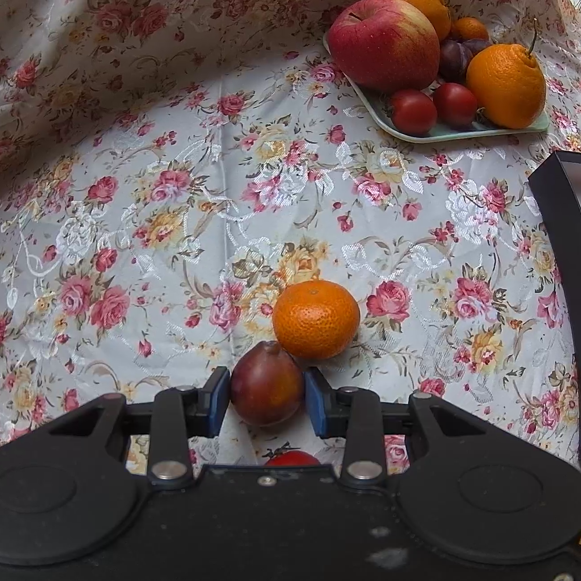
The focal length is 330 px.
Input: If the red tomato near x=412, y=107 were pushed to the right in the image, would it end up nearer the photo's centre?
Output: no
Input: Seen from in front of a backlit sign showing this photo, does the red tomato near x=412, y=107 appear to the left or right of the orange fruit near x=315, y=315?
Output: right
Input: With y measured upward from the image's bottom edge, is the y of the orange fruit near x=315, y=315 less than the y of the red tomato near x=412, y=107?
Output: yes
